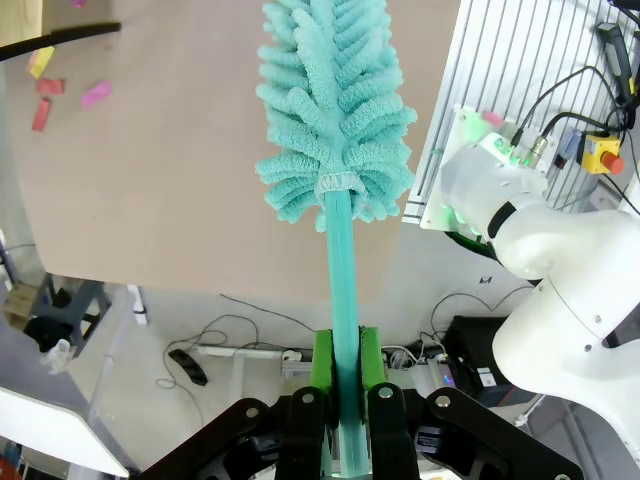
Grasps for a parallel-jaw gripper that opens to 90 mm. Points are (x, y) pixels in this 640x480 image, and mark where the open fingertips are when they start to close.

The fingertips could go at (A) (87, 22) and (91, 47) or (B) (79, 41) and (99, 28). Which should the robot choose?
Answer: A

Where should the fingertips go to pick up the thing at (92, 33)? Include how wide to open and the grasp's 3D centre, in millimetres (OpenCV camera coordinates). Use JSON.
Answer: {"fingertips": [[89, 23], [90, 45]], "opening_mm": 29, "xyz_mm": [-279, -254, 314]}

